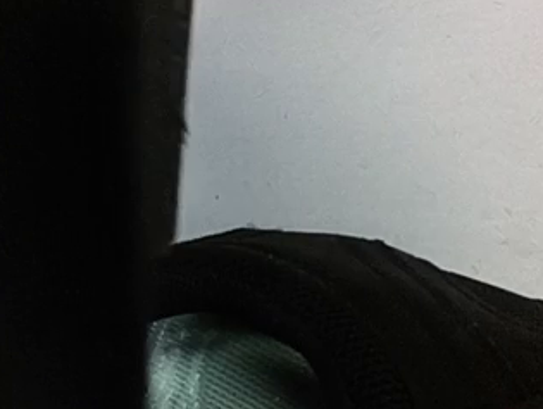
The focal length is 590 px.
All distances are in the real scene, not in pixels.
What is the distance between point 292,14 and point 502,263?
0.143m

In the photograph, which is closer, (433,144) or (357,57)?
(433,144)

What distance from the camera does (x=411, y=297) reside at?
102 millimetres

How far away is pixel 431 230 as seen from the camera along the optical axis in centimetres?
18.7

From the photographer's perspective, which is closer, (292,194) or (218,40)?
(292,194)

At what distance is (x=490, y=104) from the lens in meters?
0.187

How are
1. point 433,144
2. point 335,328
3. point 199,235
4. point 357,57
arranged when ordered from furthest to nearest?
point 199,235, point 357,57, point 433,144, point 335,328

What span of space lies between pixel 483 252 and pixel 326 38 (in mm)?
111

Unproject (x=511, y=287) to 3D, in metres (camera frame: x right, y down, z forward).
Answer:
(0.073, 0.024, 0.167)

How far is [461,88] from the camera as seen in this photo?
19.5 cm

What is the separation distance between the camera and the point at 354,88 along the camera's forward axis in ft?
0.724

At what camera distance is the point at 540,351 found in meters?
0.091

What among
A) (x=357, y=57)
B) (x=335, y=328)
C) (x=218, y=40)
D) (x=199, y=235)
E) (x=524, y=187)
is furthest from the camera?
(x=218, y=40)

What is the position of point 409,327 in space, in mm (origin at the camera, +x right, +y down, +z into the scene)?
(23, 20, 94)

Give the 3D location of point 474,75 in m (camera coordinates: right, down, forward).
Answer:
(0.070, -0.045, 0.193)

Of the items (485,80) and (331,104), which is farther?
(331,104)

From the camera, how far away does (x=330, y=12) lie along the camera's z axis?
23.8cm

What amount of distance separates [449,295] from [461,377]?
2.3 centimetres

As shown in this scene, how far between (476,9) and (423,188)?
71 millimetres

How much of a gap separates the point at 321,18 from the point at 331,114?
0.156 feet

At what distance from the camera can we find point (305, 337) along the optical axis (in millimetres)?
100

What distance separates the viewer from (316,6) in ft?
0.801
